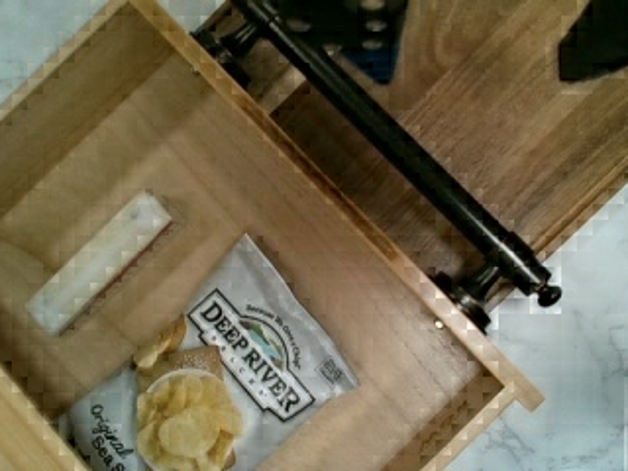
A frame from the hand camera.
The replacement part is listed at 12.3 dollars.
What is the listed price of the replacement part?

12.3 dollars

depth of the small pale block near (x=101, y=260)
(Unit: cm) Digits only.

42.8

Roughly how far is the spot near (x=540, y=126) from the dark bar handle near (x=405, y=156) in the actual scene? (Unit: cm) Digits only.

12.6

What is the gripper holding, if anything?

Nothing that can be seen

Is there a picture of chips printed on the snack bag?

Yes, the bag has chips pictured on its front.

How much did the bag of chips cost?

The photo can't tell us what the bag of chips cost.

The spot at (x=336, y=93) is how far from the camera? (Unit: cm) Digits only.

39.0

